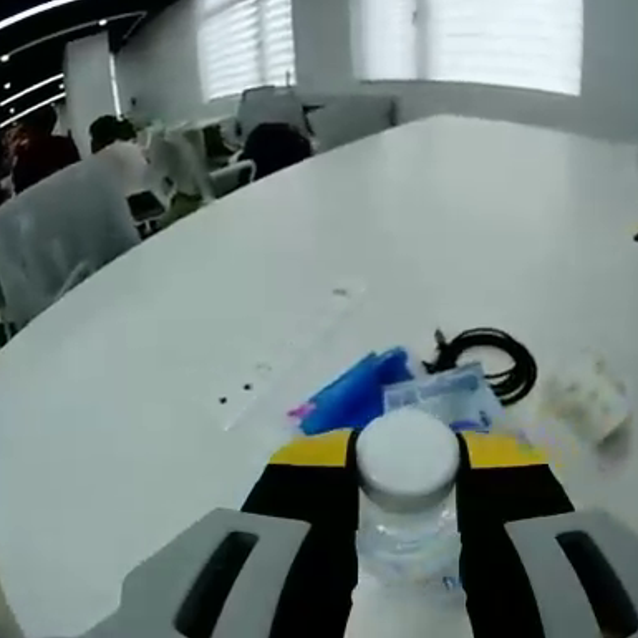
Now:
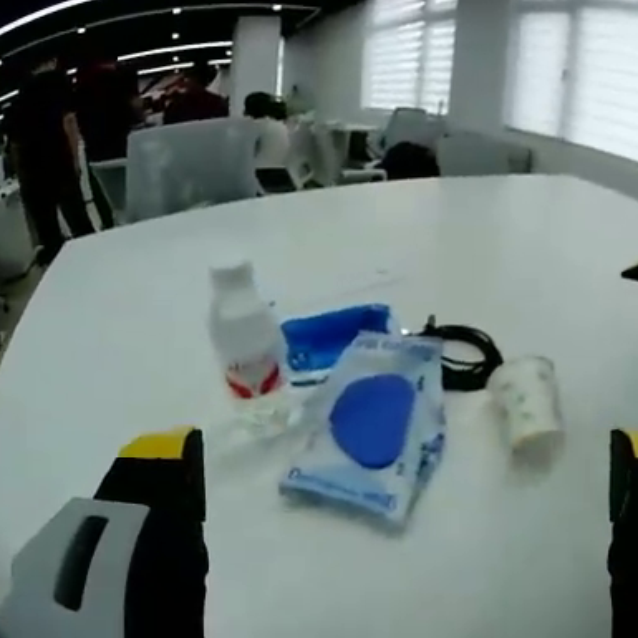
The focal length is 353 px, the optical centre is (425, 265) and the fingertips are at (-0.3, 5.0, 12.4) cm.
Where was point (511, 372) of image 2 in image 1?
[570, 371]
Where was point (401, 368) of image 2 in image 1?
[457, 412]
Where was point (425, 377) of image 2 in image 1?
[483, 409]
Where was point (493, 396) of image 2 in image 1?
[550, 397]
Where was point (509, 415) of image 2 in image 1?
[587, 414]
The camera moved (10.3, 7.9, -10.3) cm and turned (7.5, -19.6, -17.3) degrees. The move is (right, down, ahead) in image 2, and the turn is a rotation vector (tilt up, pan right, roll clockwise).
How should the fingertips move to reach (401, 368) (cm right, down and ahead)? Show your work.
Same point in image 1: (457, 412)
Lens distortion: small
With the camera's turn undone = (457, 412) rotated by (-7.5, 19.6, 17.3) degrees = (531, 506)
Disparity in y = 506 − 368 = 138 px
Pixels from centre = 506 − 265 = 241 px
Depth = (focal length × move down − pixels from centre × move ahead) / disparity = (353 × 7.9 − 241 × (-10.3)) / 138 = (2788.7 − (-2482.3)) / 138 = 5271 / 138 = 38.2 cm
Right of the camera ≈ -2.7 cm
Down from the camera ≈ 11.6 cm
From the fingertips = (right, down, depth) − fingertips = (-2.7, 11.6, 38.2) − (-0.3, 5.0, 12.4) = (-2.4, 6.6, 25.8) cm
Between the fingers? no
